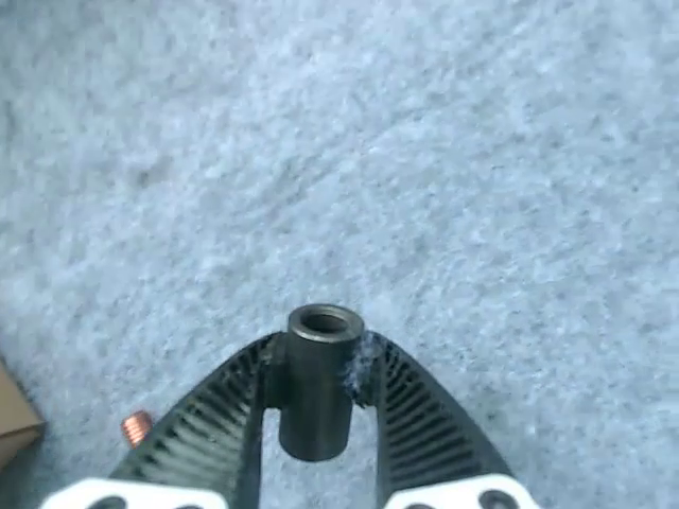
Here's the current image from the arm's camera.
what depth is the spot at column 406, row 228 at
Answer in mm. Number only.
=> 155
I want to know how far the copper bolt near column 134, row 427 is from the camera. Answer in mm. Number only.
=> 162
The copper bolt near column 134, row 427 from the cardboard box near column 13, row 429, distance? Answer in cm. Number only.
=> 4.0
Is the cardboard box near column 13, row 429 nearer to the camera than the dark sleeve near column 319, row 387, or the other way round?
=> dark sleeve
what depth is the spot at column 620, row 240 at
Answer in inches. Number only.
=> 5.6
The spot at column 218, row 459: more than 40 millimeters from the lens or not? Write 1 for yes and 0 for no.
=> 1
